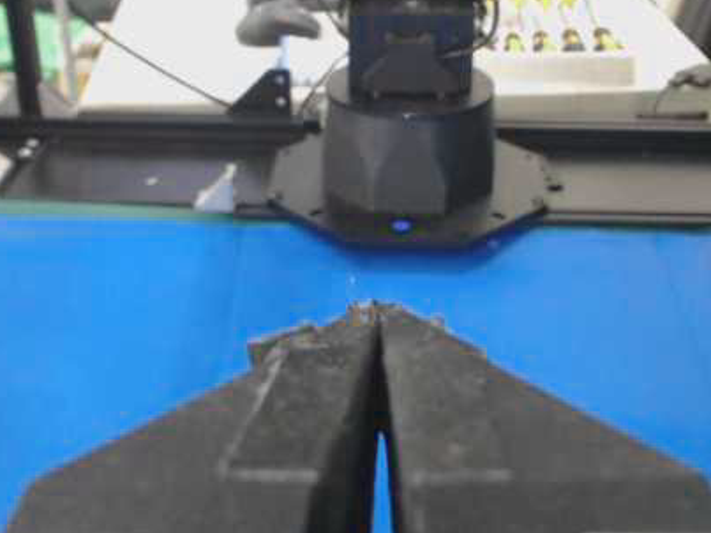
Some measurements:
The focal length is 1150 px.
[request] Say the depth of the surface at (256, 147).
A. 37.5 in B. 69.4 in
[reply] A
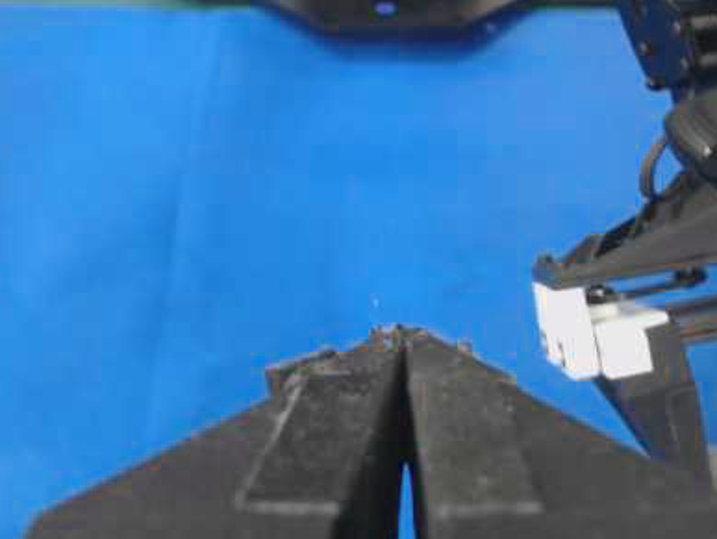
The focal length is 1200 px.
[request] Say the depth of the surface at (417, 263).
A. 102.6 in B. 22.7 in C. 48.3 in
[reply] B
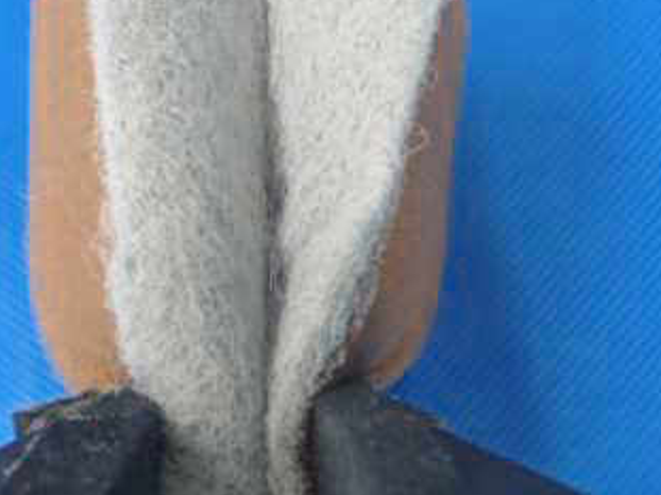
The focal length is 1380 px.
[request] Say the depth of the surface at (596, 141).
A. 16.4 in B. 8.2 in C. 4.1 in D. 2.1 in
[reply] B
